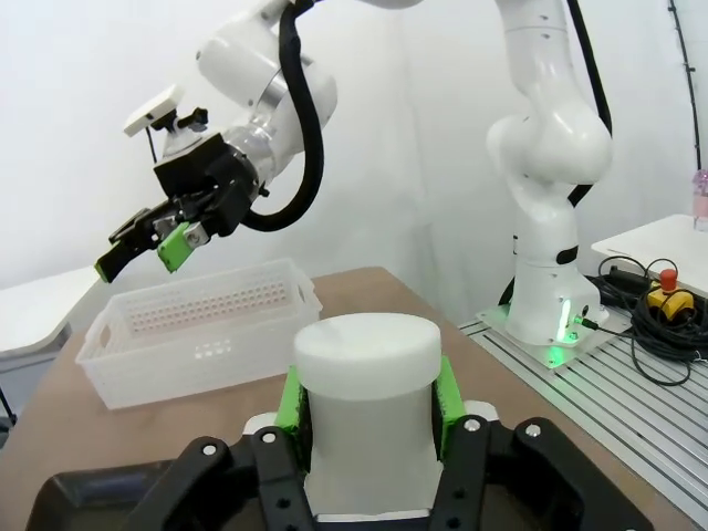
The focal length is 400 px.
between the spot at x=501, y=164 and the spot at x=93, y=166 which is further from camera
the spot at x=93, y=166
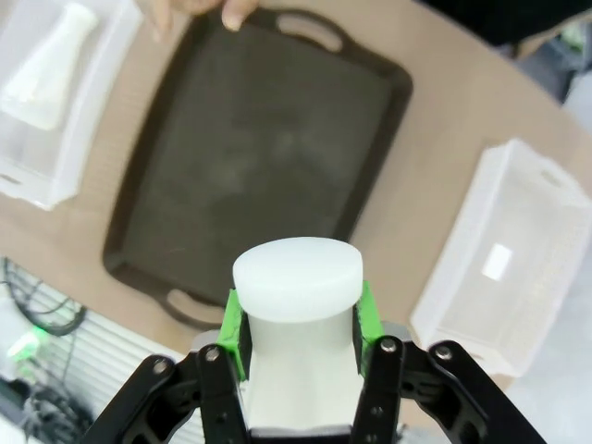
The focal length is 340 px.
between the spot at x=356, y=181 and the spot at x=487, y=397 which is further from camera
the spot at x=356, y=181
